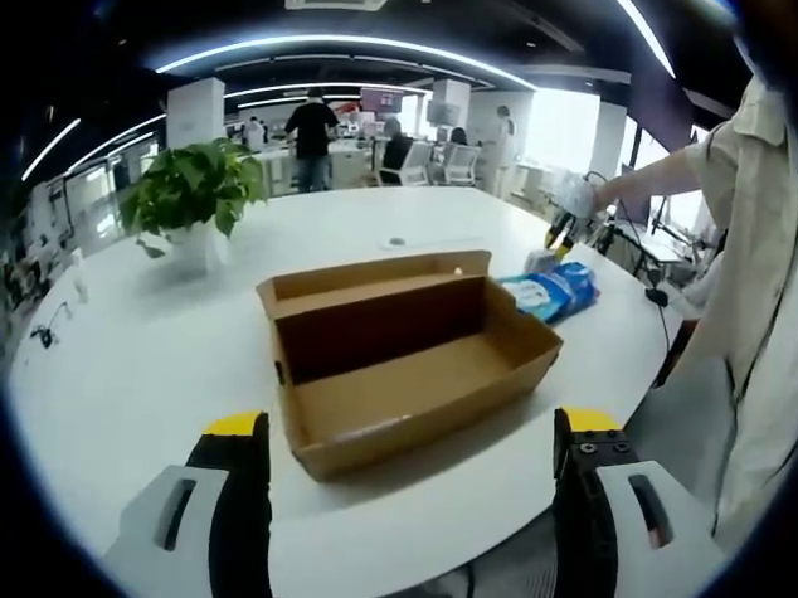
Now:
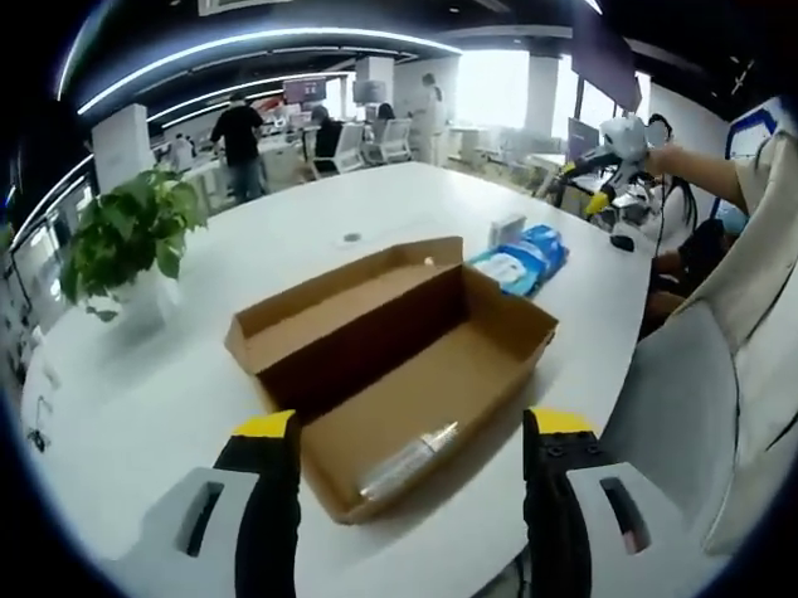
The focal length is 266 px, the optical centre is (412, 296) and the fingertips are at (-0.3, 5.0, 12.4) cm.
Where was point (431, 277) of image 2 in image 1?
[453, 280]
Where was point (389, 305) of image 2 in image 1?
[409, 294]
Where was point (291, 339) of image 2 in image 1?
[316, 302]
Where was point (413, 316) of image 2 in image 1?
[429, 312]
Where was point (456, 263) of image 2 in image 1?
[480, 275]
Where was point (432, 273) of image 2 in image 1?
[456, 278]
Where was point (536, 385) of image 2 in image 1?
[533, 406]
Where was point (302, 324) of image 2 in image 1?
[330, 298]
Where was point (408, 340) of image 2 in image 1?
[420, 334]
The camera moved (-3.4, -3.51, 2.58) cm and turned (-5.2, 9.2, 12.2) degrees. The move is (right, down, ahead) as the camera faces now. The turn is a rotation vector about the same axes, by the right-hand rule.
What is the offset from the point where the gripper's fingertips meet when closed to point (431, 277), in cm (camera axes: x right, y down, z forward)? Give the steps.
In image 1: (453, 280)
Lens distortion: small
With the camera's turn undone = (453, 280) rotated by (5.2, -9.2, -12.2) degrees = (404, 252)
Parallax in x = 404 - 431 = -27 px
Pixels from centre = 404 - 412 = -8 px
Depth = (focal length * move right - pixels from centre * move ahead) / parallax = (266 * (-3.4) - (-8) * 2.58) / (-27) = (-904.4 - (-20.64)) / (-27) = -883.76 / (-27) = 32.7 cm
Right of the camera = (x - centre x) * depth / focal length = (431 - 412) * 32.7 / 266 = 2.3 cm
Down from the camera = (y - centre y) * depth / focal length = (277 - 296) * 32.7 / 266 = -2.3 cm
Offset = (right, down, depth) - fingertips = (2.3, -2.3, 32.7) - (-0.3, 5.0, 12.4) = (2.6, -7.3, 20.3) cm
Between the fingers? no
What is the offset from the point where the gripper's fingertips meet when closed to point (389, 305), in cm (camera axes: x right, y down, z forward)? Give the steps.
In image 1: (409, 294)
Lens distortion: small
With the camera's turn undone = (409, 294) rotated by (5.2, -9.2, -12.2) degrees = (363, 275)
Parallax in y = 275 - 305 = -30 px
Pixels from centre = 275 - 296 = -21 px
Depth = (focal length * move down - pixels from centre * move ahead) / parallax = (266 * (-3.51) - (-21) * 2.58) / (-30) = (-933.66 - (-54.18)) / (-30) = -879.48 / (-30) = 29.3 cm
Right of the camera = (x - centre x) * depth / focal length = (389 - 412) * 29.3 / 266 = -2.5 cm
Down from the camera = (y - centre y) * depth / focal length = (305 - 296) * 29.3 / 266 = 1.0 cm
Offset = (right, down, depth) - fingertips = (-2.5, 1.0, 29.3) - (-0.3, 5.0, 12.4) = (-2.2, -4.0, 16.9) cm
Between the fingers? no
